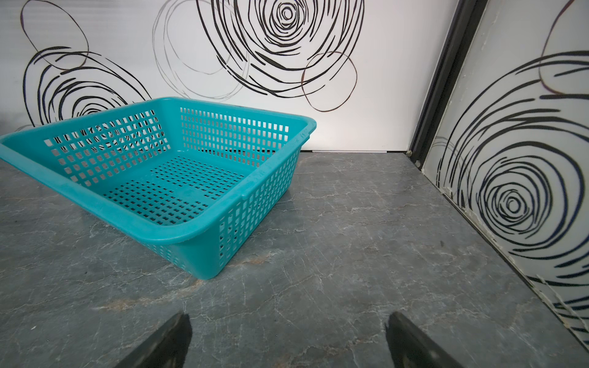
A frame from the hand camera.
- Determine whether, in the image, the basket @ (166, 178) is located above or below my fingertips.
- above
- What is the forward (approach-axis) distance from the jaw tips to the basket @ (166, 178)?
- approximately 10.8 in
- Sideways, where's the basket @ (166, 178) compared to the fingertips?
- 8.9 in left
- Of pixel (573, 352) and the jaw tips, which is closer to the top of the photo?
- the jaw tips
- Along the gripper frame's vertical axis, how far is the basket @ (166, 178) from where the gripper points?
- 2.9 in down
